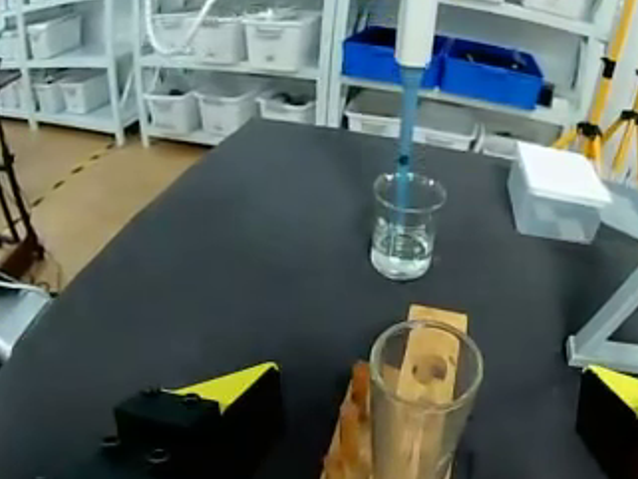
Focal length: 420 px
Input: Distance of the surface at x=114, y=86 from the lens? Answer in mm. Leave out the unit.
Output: 2221
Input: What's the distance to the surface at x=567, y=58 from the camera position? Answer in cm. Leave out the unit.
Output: 177.7
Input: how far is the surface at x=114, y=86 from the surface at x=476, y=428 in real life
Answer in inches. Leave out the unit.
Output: 102.9
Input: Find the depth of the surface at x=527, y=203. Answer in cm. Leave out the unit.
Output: 42.5
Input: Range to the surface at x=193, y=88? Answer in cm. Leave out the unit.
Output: 234.5
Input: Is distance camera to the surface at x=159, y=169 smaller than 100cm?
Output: no
